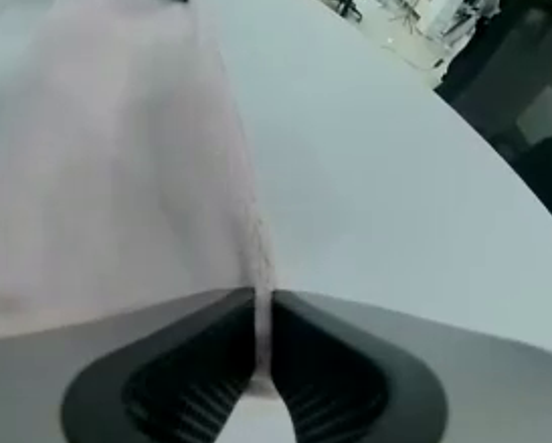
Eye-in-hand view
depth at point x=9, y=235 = 13 cm
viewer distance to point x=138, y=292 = 15 cm
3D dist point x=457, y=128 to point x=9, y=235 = 46 cm
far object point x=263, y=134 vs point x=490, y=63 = point x=490, y=63
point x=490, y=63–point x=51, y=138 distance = 82 cm
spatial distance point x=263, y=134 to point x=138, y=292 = 14 cm
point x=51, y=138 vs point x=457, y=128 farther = point x=457, y=128
